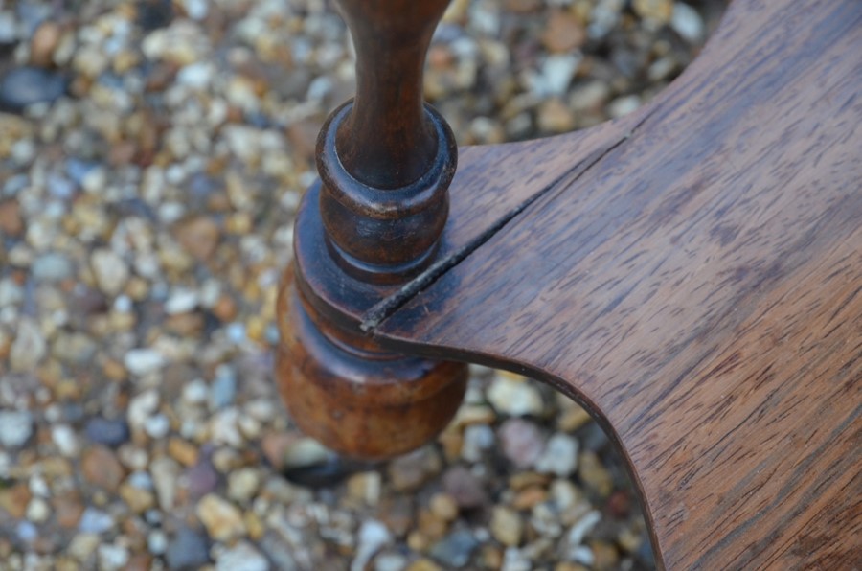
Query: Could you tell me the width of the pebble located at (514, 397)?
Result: 1.1 centimeters
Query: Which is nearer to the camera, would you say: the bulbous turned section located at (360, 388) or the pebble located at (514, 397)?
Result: It's the bulbous turned section.
